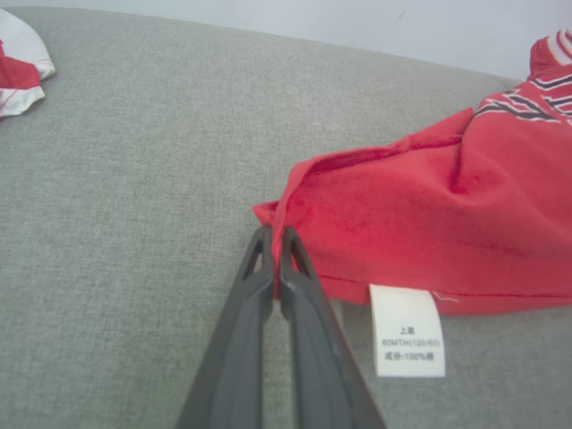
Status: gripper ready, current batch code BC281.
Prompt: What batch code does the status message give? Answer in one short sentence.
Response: The batch code is BC281.

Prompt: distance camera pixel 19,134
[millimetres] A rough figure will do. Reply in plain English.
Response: Looks like 154 mm.

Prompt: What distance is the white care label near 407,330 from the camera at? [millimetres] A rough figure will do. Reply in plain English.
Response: 112 mm.

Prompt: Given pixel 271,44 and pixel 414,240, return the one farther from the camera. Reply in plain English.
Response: Pixel 271,44, it's more distant.

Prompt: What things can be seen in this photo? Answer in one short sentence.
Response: There is a red garment with a white label, another red and white piece of fabric, a grey surface and dark gripper fingers.

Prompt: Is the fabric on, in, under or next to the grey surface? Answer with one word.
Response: On

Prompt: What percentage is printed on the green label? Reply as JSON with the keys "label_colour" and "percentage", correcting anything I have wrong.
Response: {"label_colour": "white, not green", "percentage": "100%"}

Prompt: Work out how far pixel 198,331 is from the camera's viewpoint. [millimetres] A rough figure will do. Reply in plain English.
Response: Somewhere near 116 mm.

